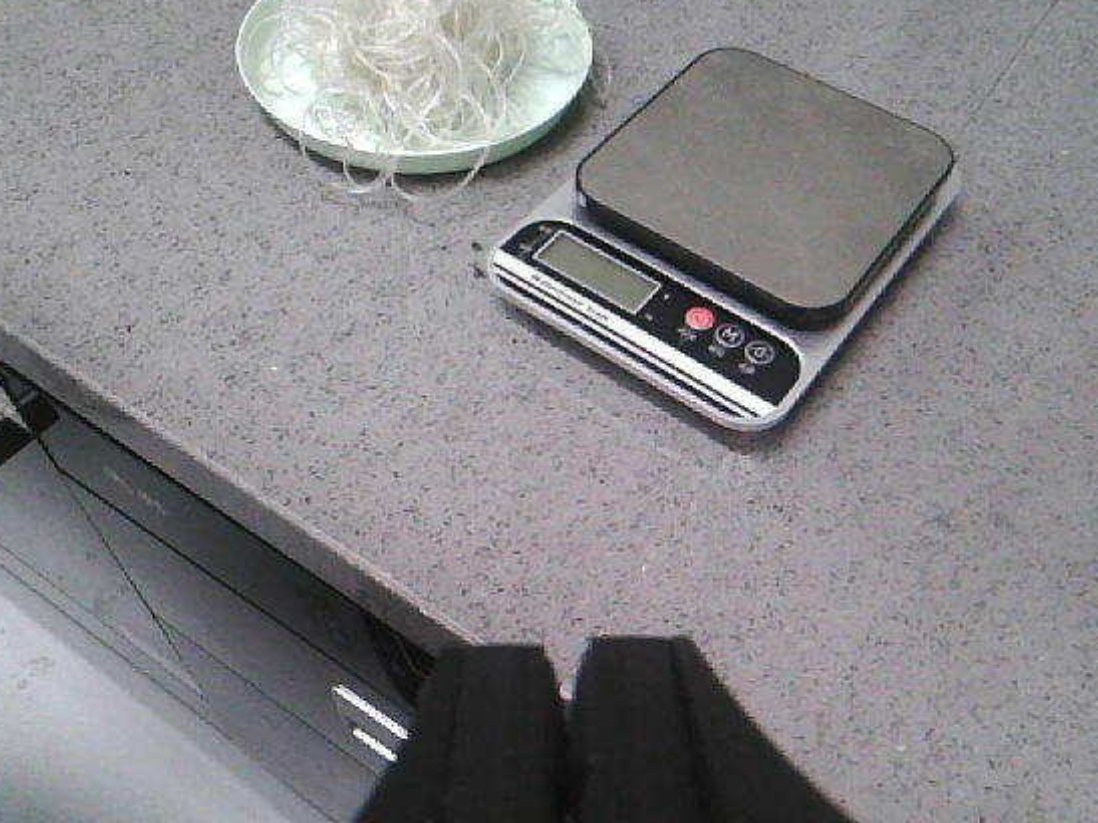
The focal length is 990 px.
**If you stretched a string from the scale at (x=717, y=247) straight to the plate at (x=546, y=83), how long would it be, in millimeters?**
Roughly 161 millimeters in a straight line.

